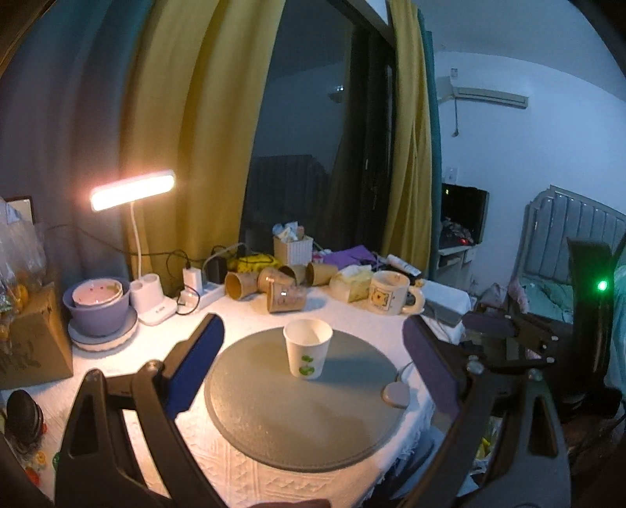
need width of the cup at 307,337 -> The cup at 307,337 is approximately 6.0 cm in width.
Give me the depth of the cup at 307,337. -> Seen from the camera, the cup at 307,337 lies at a depth of 37.9 cm.
